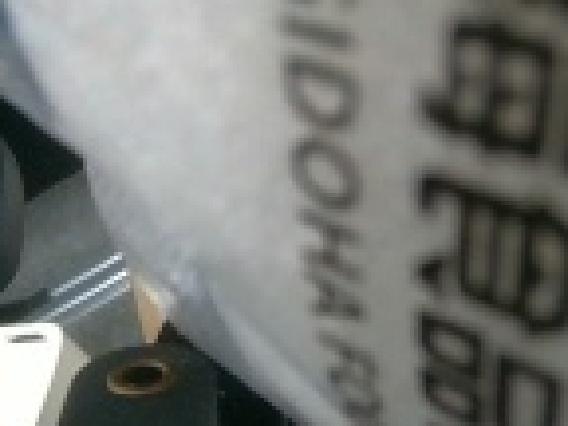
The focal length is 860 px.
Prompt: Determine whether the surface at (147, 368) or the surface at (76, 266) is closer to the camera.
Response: The surface at (147, 368)

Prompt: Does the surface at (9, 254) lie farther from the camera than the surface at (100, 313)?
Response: Nope

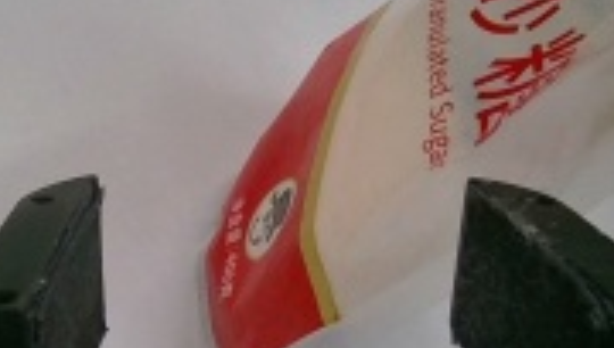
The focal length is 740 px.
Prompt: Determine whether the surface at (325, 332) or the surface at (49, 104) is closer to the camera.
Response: The surface at (325, 332)

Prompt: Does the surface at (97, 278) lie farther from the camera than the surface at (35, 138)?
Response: Nope

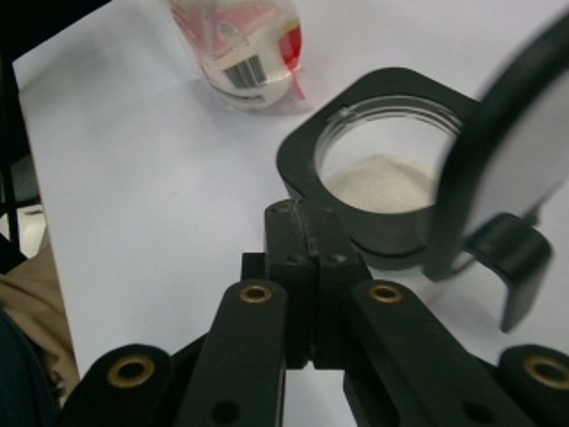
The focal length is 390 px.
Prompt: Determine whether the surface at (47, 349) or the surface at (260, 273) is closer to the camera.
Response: The surface at (260, 273)

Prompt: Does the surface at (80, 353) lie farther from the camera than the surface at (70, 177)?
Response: Nope

